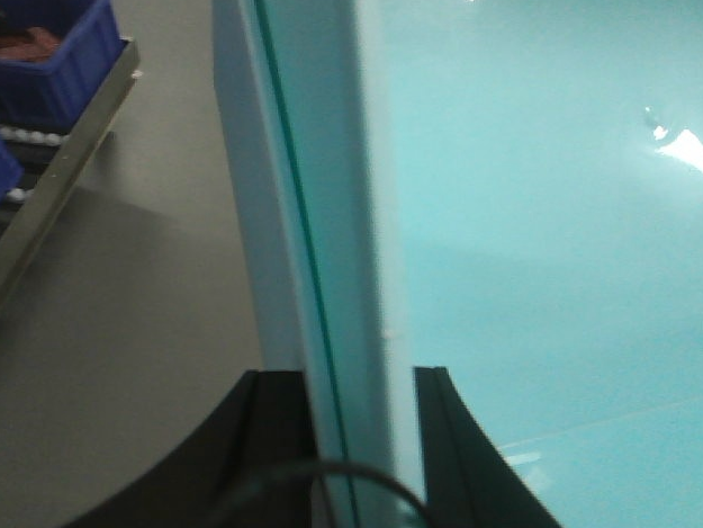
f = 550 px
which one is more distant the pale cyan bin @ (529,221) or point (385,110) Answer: The pale cyan bin @ (529,221)
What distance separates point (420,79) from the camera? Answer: About 19.6 cm
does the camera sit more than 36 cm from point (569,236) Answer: No
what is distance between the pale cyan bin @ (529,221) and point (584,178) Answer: About 2.9 cm
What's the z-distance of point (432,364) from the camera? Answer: About 20.5 cm
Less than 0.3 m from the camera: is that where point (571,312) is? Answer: Yes
